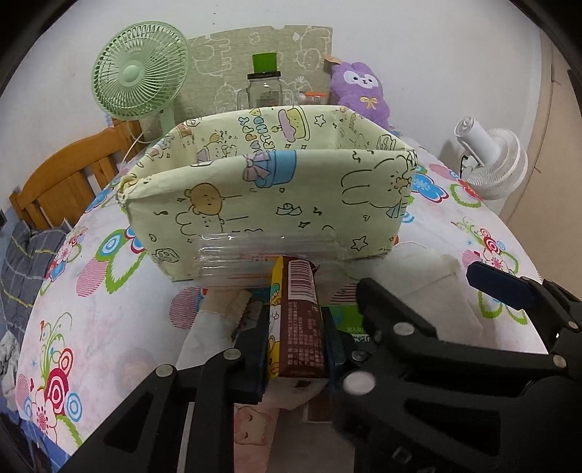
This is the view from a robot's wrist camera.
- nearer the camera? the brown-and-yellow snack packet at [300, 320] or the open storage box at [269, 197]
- the brown-and-yellow snack packet
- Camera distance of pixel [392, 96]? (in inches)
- roughly 20.0 inches
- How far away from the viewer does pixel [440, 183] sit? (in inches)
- roughly 11.4 inches
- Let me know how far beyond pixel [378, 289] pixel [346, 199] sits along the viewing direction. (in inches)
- roughly 1.8 inches
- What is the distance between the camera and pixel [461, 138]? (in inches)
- roughly 18.7 inches
